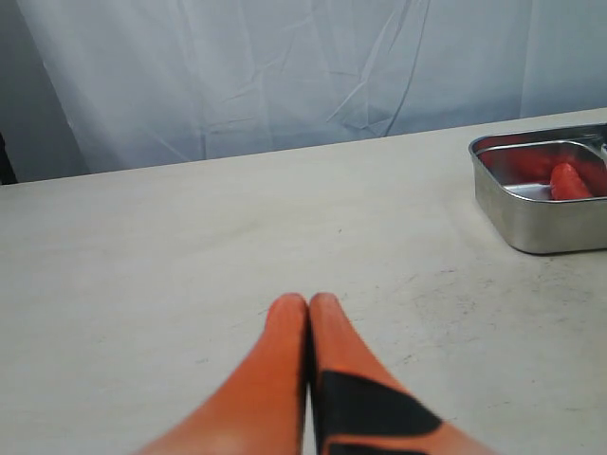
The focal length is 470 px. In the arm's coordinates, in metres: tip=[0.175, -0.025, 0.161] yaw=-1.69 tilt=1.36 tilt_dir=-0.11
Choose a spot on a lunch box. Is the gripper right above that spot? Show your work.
Lunch box: at (541, 232)
Where the gripper would land: below the picture
Gap right in the picture ≈ 0.203 m
Gap up in the picture ≈ 0.260 m
Picture right, in the arm's axes = (cos(yaw), sin(yaw)) = (cos(-1.69), sin(-1.69)) = (-0.119, -0.993)
Picture up, in the arm's axes = (-sin(yaw), cos(yaw)) = (0.993, -0.119)
Move = gap right · picture right + gap up · picture up = 0.203 · (-0.119, -0.993) + 0.260 · (0.993, -0.119) = (0.234, -0.233) m
New position = tip + move = (0.175, -0.025) + (0.234, -0.233) = (0.409, -0.258) m
Distance to move = √(0.234² + (-0.233)²) = 0.330 m
Lined up (within 0.02 m)? 0.330 ≥ 0.02, so no
